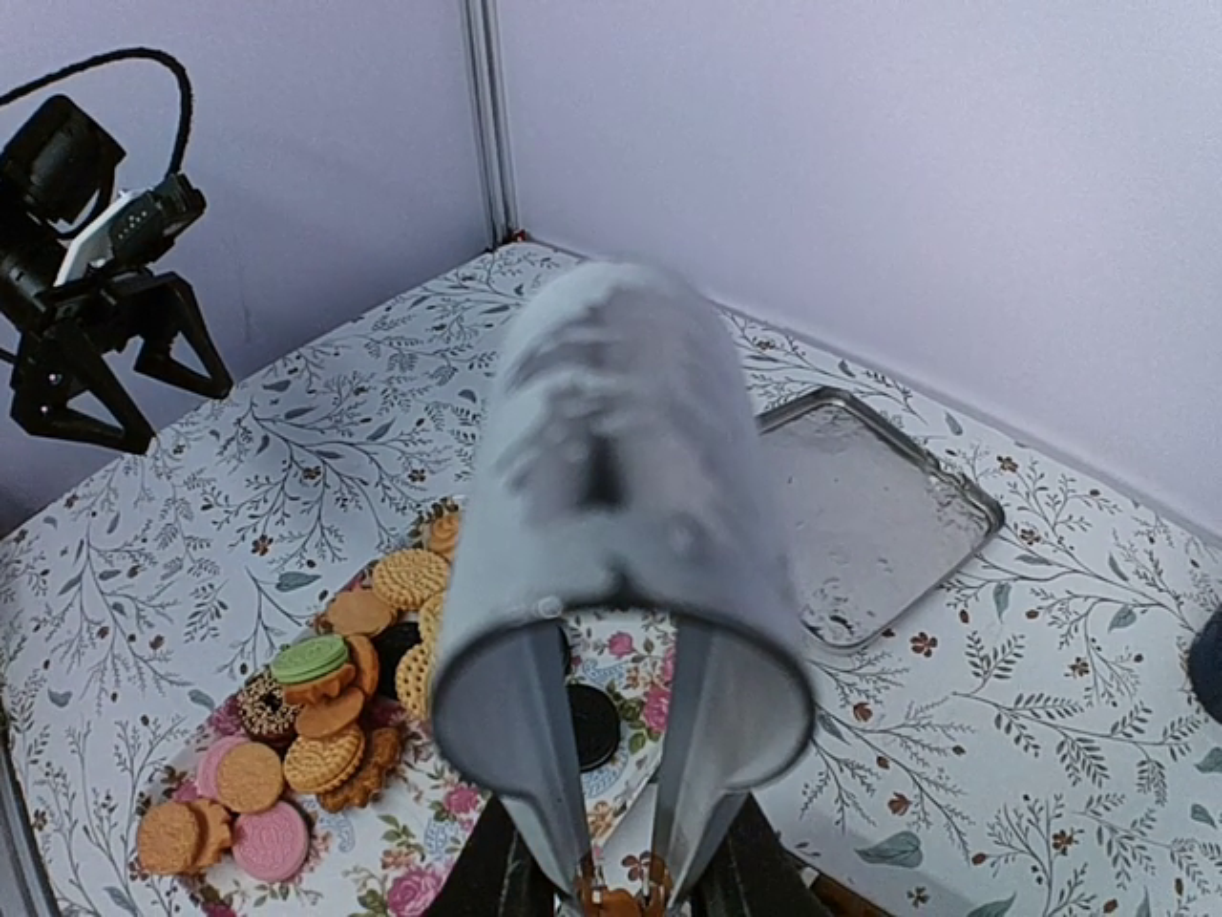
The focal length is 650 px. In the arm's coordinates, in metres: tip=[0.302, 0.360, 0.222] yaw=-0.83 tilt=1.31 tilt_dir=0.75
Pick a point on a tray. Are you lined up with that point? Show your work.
Tray: at (884, 524)
Where the gripper would land if it went straight down: (621, 787)
Error right in the picture ≈ 0.170 m
Error up in the picture ≈ 0.240 m
Picture right, in the arm's axes = (cos(yaw), sin(yaw)) = (cos(-0.83), sin(-0.83)) = (0.675, -0.738)
Picture up, in the arm's axes = (-sin(yaw), cos(yaw)) = (0.738, 0.675)
Move = error right * picture right + error up * picture up = 0.170 * (0.675, -0.738) + 0.240 * (0.738, 0.675) = (0.292, 0.037) m
Goal = tip + move = (0.302, 0.360) + (0.292, 0.037) = (0.594, 0.397) m
Distance to move = sqrt(0.292^2 + 0.037^2) = 0.294 m
Lined up (within 0.02 m)? 0.294 >= 0.02, so no
